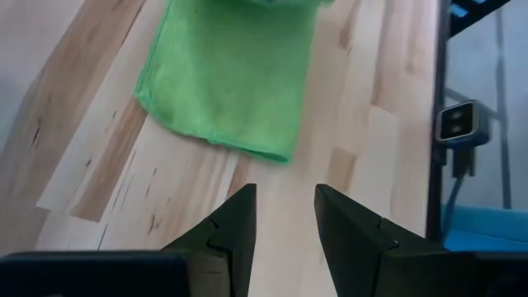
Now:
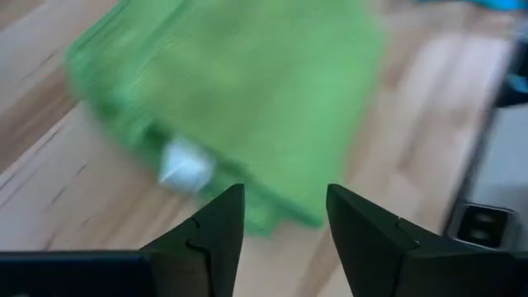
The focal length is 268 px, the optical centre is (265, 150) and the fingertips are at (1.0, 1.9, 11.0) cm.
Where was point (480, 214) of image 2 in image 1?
[454, 113]
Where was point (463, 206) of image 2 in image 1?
[440, 113]
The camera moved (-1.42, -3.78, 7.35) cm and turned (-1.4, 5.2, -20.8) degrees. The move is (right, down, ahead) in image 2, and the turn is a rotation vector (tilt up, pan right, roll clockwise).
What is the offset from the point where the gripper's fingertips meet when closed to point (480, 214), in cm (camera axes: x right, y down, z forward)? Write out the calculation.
In image 1: (454, 113)
Lens distortion: small
With the camera's turn undone = (454, 113) rotated by (1.4, -5.2, 20.8) degrees = (422, 170)
Disparity in x = 422 - 480 = -58 px
Pixels from centre = 422 - 265 = 157 px
Depth = (focal length · move right - pixels from centre · move ahead) / disparity = (268 · (-1.42) - 157 · 7.35) / (-58) = (-380.56 - 1153.95) / (-58) = -1534.51 / (-58) = 26.5 cm
Right of the camera ≈ 21.6 cm
Down from the camera ≈ 6.4 cm
From the fingertips = (right, down, depth) - fingertips = (21.6, 6.4, 26.5) - (1.0, 1.9, 11.0) = (20.6, 4.5, 15.5) cm
If I closed now, would that point be between the fingertips? no
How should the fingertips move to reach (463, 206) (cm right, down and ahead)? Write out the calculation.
In image 1: (440, 113)
Lens distortion: small
With the camera's turn undone = (440, 113) rotated by (1.4, -5.2, 20.8) degrees = (410, 166)
Disparity in x = 410 - 463 = -53 px
Pixels from centre = 410 - 265 = 145 px
Depth = (focal length · move right - pixels from centre · move ahead) / disparity = (268 · (-1.42) - 145 · 7.35) / (-53) = (-380.56 - 1065.75) / (-53) = -1446.31 / (-53) = 27.3 cm
Right of the camera ≈ 20.4 cm
Down from the camera ≈ 5.8 cm
From the fingertips = (right, down, depth) - fingertips = (20.4, 5.8, 27.3) - (1.0, 1.9, 11.0) = (19.4, 3.9, 16.3) cm
If I closed now, would that point be between the fingertips? no
